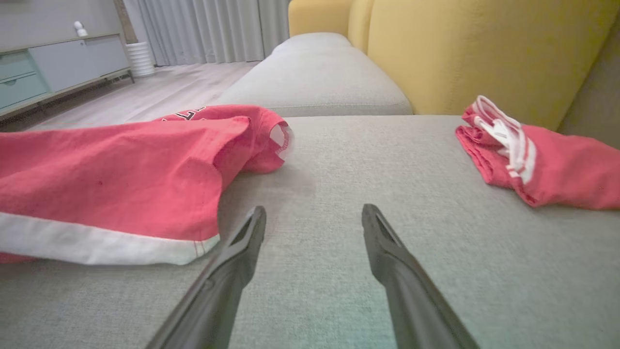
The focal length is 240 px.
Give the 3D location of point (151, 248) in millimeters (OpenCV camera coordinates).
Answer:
(-112, 39, 167)

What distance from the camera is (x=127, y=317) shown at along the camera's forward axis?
5.92 inches

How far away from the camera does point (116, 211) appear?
17.6 centimetres

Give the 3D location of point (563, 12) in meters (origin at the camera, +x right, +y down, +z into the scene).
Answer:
(0.463, -0.333, 0.399)

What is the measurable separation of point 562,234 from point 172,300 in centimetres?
30.2

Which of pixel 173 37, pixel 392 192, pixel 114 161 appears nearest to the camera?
pixel 114 161

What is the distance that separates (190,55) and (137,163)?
4228 mm

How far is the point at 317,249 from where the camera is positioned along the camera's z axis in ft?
0.597

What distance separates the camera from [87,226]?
0.553ft

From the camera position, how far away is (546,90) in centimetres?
48.4

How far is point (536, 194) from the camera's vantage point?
19.9 cm

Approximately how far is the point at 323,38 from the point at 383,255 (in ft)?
7.182

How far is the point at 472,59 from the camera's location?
476 millimetres

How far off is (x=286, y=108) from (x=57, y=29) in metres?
3.026

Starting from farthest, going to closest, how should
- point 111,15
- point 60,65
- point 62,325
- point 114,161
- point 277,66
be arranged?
point 111,15
point 60,65
point 277,66
point 114,161
point 62,325

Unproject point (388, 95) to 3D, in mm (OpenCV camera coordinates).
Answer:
(209, -263, 636)

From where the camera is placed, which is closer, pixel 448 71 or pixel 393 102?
pixel 448 71

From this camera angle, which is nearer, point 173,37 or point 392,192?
point 392,192

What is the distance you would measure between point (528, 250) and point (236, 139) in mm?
249

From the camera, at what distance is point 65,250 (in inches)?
6.45

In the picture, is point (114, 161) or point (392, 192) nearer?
point (114, 161)

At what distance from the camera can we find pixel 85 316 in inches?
5.95

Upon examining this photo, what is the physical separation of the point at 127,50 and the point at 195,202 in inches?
138.17
